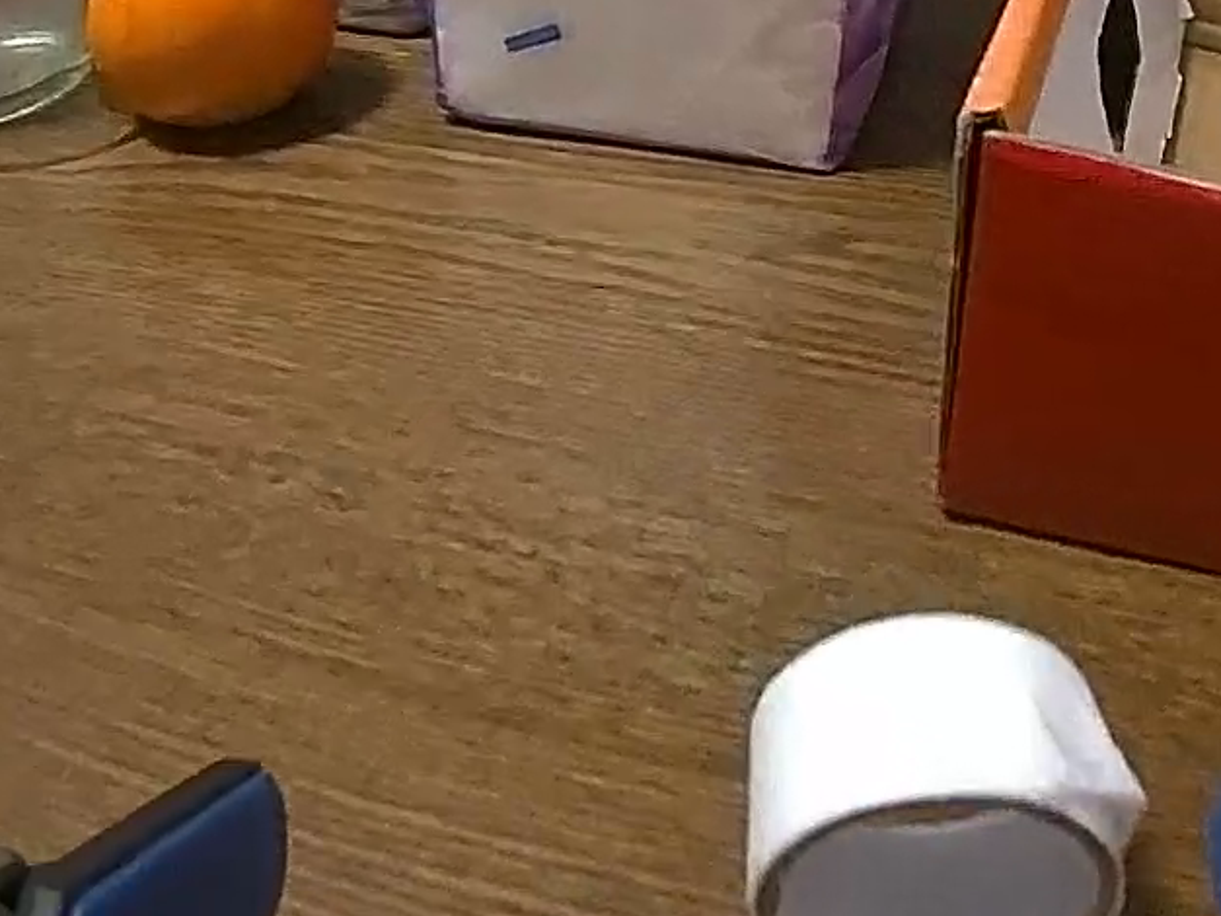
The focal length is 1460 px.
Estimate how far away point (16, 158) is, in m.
0.343
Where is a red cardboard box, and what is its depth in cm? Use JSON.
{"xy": [1208, 375], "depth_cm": 20.9}
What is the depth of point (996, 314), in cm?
21.5
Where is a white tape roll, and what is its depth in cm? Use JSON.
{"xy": [949, 798], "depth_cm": 14.7}
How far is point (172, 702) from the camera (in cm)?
20.7
